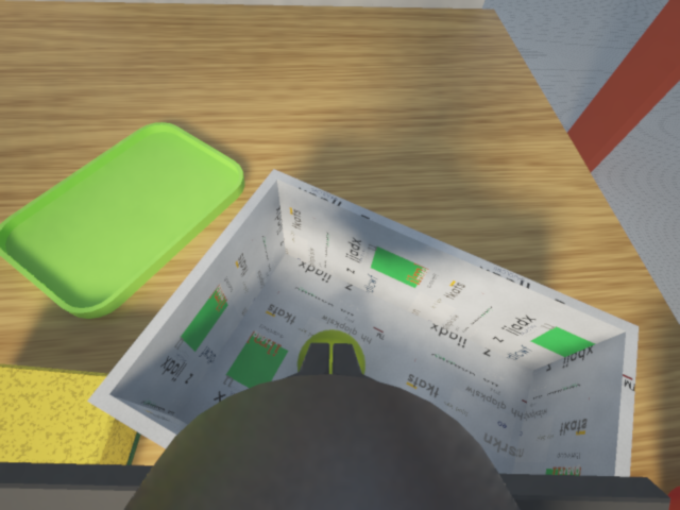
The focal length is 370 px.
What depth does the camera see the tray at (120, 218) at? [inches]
Close to 10.8 inches.
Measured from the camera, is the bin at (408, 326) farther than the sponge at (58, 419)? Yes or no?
yes
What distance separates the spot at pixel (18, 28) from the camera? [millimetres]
387 millimetres or so.
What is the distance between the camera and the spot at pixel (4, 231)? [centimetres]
Maybe 25.8 centimetres.
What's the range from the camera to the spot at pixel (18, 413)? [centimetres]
I'd say 17.5 centimetres.
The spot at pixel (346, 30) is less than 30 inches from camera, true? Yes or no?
yes
